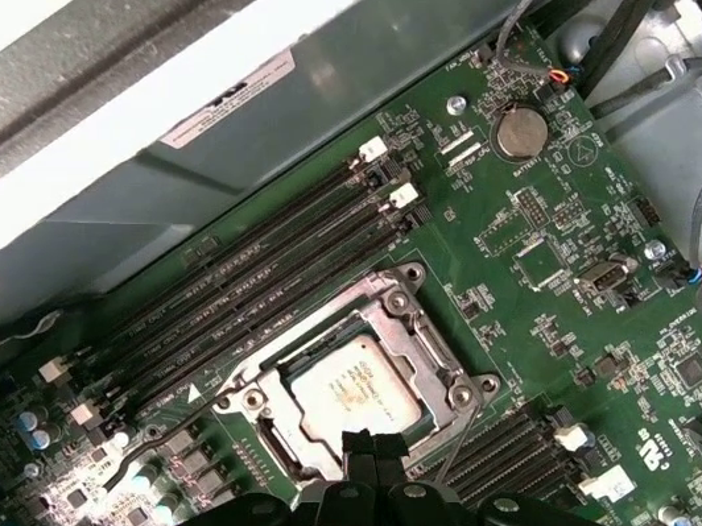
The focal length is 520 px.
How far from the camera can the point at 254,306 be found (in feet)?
0.69

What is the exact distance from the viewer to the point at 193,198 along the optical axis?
156 millimetres

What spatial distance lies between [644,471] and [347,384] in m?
0.13

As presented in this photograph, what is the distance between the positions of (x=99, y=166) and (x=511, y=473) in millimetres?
205

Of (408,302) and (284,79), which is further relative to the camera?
(408,302)

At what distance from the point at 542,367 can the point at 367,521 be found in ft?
0.46

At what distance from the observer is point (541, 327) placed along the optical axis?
0.21m

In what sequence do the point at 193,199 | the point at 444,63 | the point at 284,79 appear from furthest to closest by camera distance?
the point at 444,63
the point at 193,199
the point at 284,79

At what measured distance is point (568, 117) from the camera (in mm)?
210

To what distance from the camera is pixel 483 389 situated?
0.708 feet

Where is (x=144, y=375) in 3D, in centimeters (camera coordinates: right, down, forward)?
(-8.4, 4.5, 21.1)

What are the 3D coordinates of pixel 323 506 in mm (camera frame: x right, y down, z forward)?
(-5, 48, 103)

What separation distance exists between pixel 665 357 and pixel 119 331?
0.23 metres

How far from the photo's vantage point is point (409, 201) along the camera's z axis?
19.2cm

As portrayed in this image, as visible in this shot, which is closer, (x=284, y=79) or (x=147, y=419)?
(x=284, y=79)

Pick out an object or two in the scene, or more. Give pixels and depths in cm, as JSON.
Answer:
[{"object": "round silver coin battery", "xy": [523, 129], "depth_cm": 20.3}, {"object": "green circuit board", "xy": [554, 323], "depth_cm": 21.5}]

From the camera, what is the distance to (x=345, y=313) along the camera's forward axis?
0.21m

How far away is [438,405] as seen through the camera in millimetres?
209
